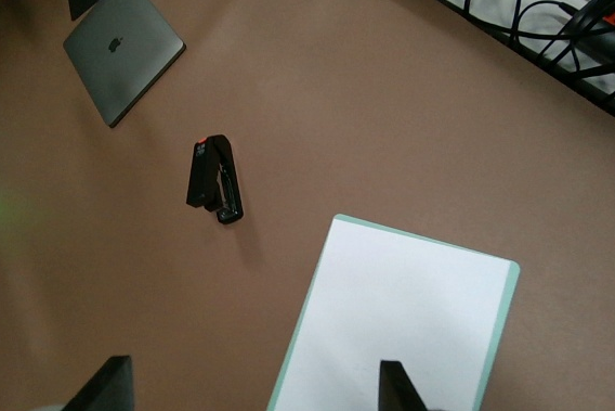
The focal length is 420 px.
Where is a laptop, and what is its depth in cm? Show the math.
Pixel: (122, 46)
Edges: (85, 85), (155, 9)
Apparent size = sqrt((155 - 85)**2 + (85 - 9)**2) = 103 px
True size ~ 20.9 cm
Depth = focal length * true size / apparent size = 420 * 20.9 / 103 = 85.2 cm
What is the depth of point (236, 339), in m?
0.567
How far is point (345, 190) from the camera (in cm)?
55.2
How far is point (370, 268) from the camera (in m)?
0.510
